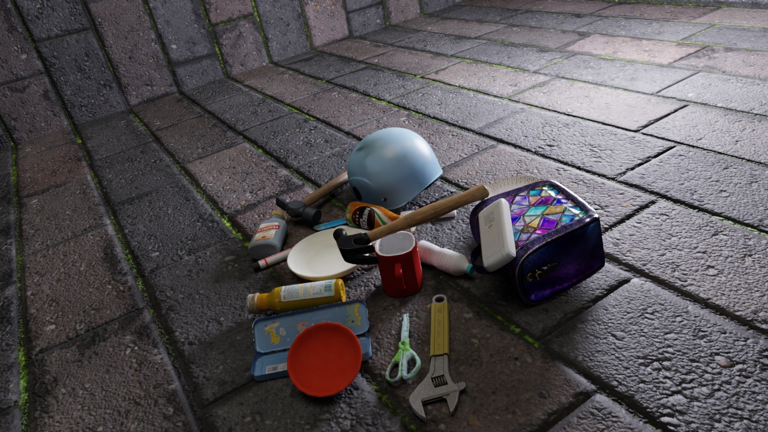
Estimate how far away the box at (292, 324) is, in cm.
96.0
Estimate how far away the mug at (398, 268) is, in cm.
104.2
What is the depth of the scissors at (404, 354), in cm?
92.0
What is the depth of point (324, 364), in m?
0.870
